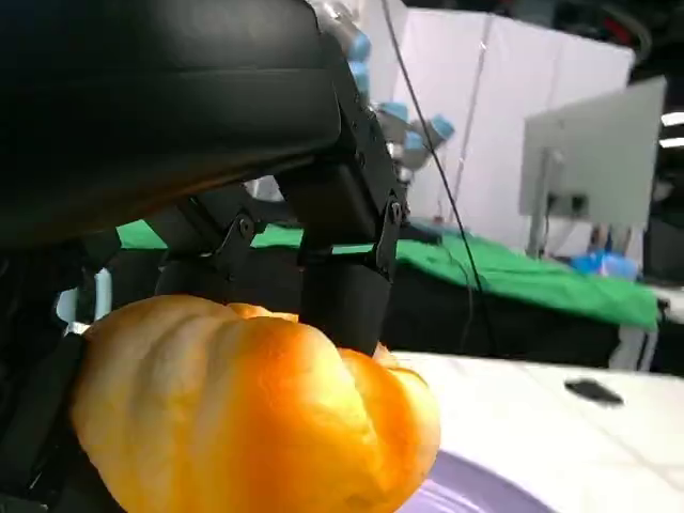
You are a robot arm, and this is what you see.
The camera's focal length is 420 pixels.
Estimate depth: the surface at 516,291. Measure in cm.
The surface at 516,291 sits about 67.7 centimetres away.
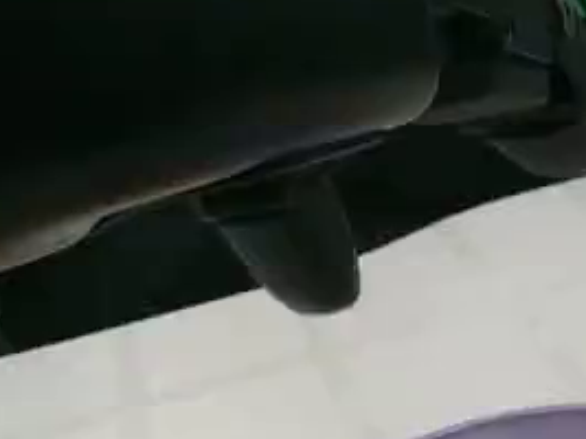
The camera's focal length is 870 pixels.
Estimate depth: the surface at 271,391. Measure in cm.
The surface at 271,391 sits about 38.9 centimetres away.
